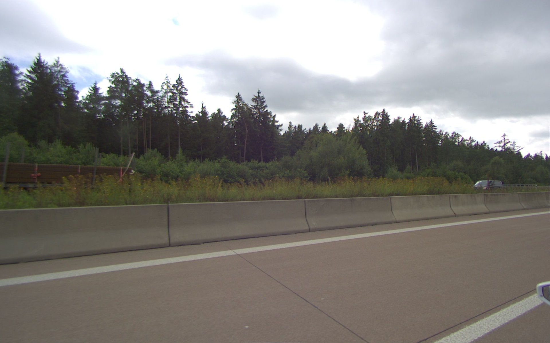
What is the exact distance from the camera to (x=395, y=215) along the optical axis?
9.34m

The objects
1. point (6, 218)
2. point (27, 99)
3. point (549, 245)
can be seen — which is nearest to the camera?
point (6, 218)

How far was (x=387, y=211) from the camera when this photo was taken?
9222 millimetres

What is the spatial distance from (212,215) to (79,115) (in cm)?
7096

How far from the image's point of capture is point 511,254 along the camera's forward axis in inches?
214

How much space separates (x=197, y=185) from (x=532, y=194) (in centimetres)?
1798

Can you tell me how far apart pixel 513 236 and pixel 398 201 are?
3.16 metres

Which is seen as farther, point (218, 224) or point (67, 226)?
point (218, 224)

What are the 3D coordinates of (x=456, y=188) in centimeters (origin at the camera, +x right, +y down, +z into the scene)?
(759, 60, 1191)

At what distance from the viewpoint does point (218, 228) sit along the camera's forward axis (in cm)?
635

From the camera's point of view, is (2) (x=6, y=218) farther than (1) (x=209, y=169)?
No

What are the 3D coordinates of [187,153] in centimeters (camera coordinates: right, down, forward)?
(-2311, -487, 7263)

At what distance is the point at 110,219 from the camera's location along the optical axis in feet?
17.6

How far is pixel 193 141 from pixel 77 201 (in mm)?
70609

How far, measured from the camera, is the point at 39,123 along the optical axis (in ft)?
185

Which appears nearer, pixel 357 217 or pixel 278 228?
pixel 278 228

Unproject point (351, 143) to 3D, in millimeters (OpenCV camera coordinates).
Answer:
(14972, -5846, 56573)

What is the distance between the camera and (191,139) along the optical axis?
73.1m

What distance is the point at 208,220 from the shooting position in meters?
6.24

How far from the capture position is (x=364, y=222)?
8547mm

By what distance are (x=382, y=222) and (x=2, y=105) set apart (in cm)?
7368

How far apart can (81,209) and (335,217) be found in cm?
604

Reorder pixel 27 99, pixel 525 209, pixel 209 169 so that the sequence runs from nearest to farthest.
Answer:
1. pixel 525 209
2. pixel 209 169
3. pixel 27 99
